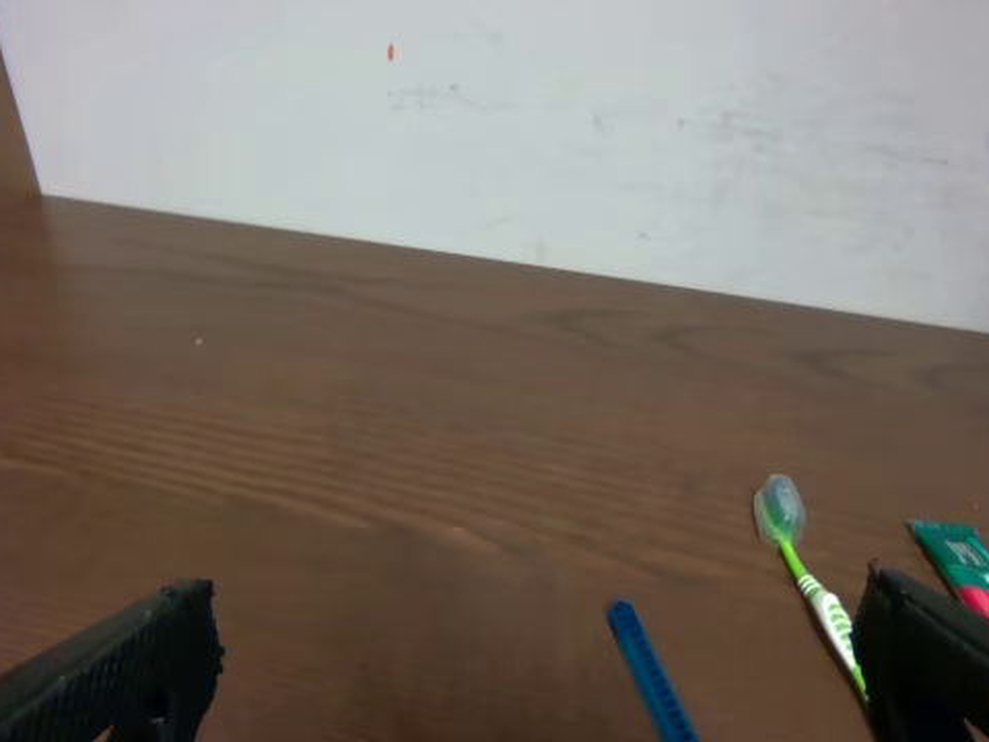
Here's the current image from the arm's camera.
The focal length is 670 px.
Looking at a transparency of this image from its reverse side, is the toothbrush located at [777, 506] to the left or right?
left
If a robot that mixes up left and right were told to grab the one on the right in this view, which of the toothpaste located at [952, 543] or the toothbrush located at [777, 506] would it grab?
the toothbrush
